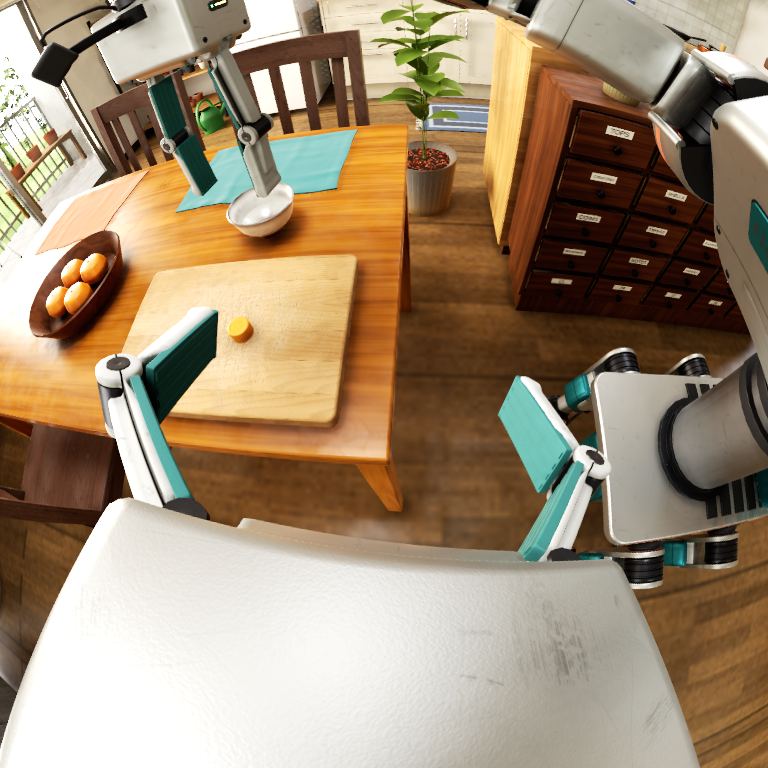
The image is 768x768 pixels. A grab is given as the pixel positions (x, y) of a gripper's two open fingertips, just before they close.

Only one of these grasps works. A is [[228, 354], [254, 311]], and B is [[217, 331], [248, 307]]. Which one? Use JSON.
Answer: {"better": "A", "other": "misses"}

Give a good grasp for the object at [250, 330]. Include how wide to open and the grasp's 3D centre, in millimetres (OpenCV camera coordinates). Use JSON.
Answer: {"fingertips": [[226, 344], [258, 320]], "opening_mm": 53, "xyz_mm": [-184, -67, 455]}

